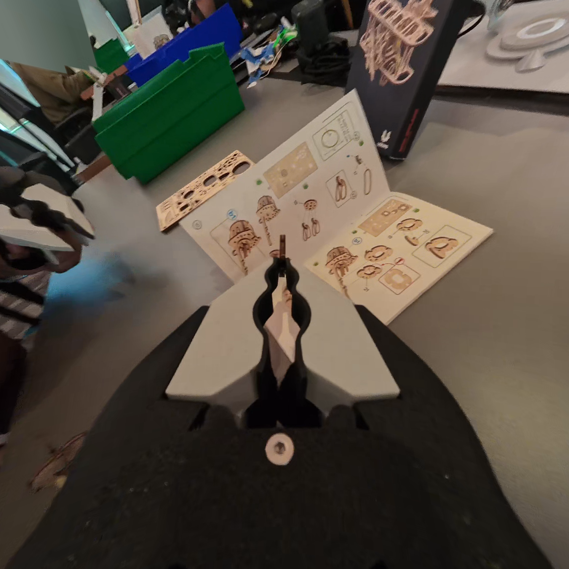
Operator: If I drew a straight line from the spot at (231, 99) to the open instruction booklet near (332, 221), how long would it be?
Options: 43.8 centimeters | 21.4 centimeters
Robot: 43.8 centimeters
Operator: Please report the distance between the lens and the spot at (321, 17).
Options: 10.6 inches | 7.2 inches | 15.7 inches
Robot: 15.7 inches
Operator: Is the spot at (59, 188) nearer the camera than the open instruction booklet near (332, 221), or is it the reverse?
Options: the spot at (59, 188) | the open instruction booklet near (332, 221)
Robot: the open instruction booklet near (332, 221)
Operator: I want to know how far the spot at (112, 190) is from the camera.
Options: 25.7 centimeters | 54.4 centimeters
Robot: 54.4 centimeters
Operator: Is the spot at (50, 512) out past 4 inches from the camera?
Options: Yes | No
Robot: No
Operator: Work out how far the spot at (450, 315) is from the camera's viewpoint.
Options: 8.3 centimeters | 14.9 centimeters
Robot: 14.9 centimeters
